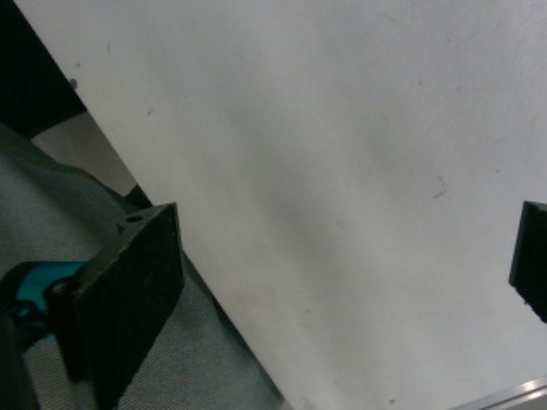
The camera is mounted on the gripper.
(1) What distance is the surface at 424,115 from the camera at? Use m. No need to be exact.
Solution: 0.13 metres
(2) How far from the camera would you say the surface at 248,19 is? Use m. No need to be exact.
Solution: 0.12 metres
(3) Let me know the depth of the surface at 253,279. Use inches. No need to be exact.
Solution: 6 inches
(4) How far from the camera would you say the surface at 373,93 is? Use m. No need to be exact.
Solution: 0.13 metres
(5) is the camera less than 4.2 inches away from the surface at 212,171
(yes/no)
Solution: no
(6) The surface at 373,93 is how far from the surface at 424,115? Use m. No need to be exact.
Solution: 0.02 metres
